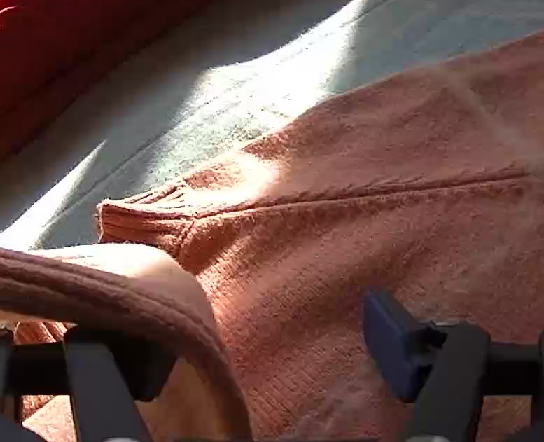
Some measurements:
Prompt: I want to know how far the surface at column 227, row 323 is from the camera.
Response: 7.2 inches, roughly.

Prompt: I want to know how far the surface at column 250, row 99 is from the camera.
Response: 12.6 inches, roughly.

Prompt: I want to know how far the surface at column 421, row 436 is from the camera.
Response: 2.6 inches, roughly.

